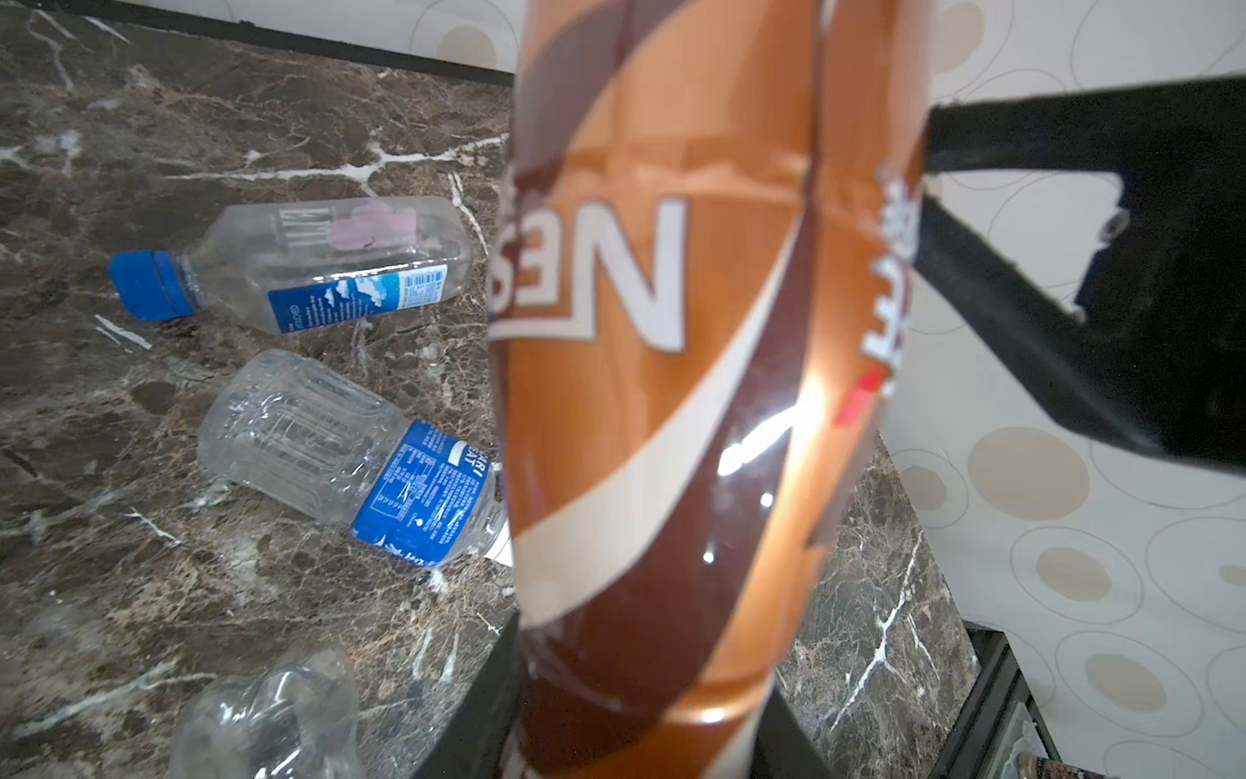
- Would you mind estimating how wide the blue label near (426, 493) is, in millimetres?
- approx. 44 millimetres
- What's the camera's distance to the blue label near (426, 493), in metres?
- approx. 0.213 metres
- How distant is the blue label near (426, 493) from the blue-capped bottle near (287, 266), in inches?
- approx. 5.1 inches
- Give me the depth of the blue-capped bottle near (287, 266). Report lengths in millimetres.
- approx. 220 millimetres
